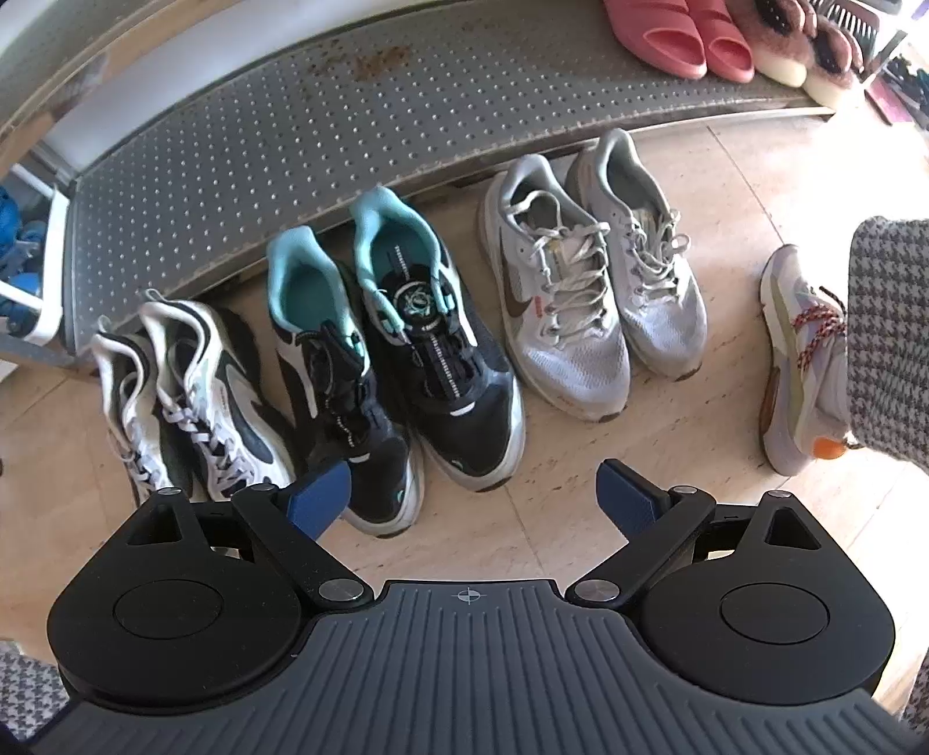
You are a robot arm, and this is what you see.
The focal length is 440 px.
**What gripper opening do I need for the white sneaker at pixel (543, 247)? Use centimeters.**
10 cm.

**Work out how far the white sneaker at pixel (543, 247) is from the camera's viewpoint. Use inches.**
14 in.

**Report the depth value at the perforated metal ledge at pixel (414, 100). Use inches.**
16 in.

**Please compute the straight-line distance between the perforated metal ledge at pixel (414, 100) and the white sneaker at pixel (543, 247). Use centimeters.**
23 cm.

